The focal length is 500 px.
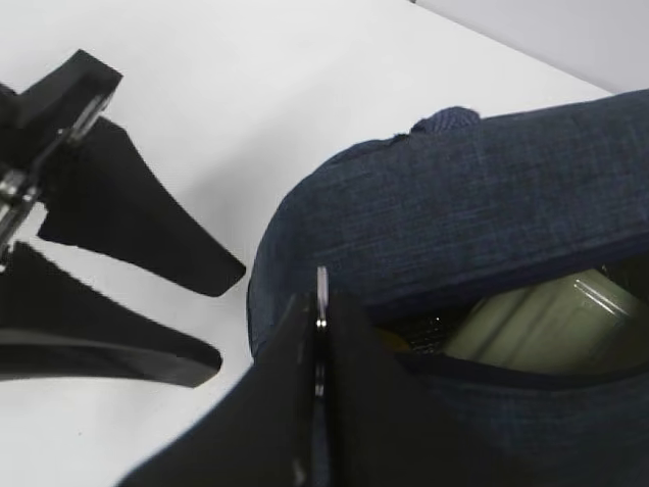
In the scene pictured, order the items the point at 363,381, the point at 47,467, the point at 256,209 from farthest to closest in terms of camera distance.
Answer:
the point at 256,209
the point at 47,467
the point at 363,381

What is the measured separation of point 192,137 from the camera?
418mm

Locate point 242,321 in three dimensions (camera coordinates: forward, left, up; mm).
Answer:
(338, 55, -52)

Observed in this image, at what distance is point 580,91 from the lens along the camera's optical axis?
47.5 cm

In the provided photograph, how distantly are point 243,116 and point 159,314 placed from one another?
189 millimetres

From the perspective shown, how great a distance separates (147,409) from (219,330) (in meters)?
0.062

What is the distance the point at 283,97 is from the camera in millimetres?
448

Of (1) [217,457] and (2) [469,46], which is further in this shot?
(2) [469,46]

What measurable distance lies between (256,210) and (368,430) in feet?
1.066

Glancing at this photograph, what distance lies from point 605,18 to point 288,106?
29.0 centimetres

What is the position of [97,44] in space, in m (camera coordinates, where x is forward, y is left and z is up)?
(0.470, 0.214, 0.188)

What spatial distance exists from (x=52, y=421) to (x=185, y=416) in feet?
0.250

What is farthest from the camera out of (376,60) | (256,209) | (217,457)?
(376,60)

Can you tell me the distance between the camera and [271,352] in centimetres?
9.1

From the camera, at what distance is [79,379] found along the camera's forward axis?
12.31 inches

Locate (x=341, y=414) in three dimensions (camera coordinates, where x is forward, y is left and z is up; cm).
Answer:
(7.4, -0.2, -2.5)

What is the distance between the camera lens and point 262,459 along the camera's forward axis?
61mm

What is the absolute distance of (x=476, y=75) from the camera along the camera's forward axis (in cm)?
47.9

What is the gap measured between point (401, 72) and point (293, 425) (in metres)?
0.453

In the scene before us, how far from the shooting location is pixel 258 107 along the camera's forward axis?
44.0 centimetres

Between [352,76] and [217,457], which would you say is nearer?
[217,457]

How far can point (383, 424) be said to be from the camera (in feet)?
0.229

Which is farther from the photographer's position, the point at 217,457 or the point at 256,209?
the point at 256,209
